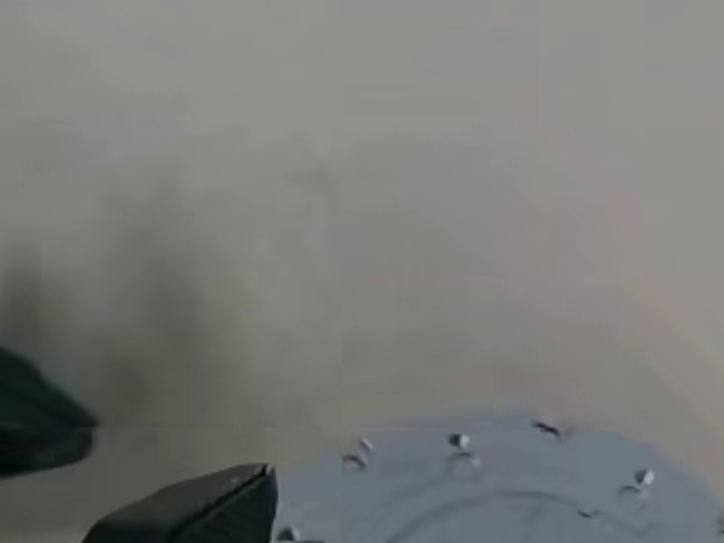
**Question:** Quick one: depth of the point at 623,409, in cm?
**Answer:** 20.5cm

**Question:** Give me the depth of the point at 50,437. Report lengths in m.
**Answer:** 0.183m

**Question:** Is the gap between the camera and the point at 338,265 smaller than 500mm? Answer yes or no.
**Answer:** yes

